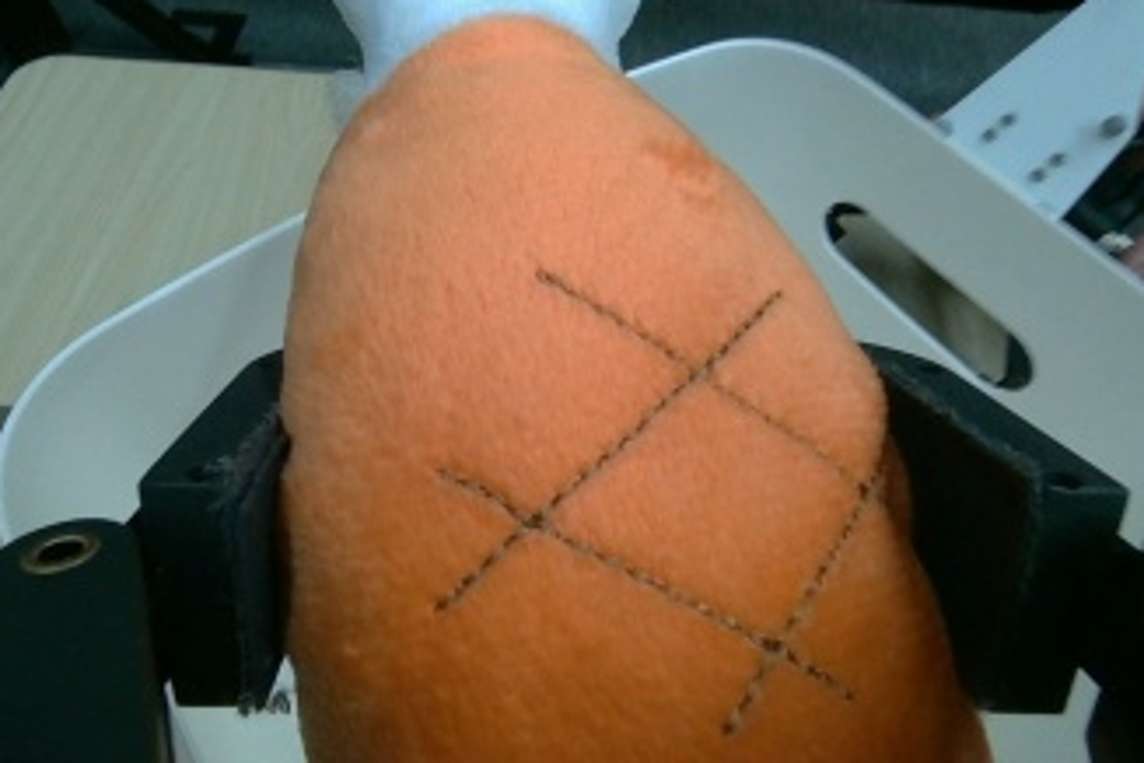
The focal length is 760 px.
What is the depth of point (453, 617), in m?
0.062
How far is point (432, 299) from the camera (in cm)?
7.0
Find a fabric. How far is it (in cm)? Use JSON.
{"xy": [575, 449], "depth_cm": 6.6}
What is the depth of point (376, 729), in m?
0.064
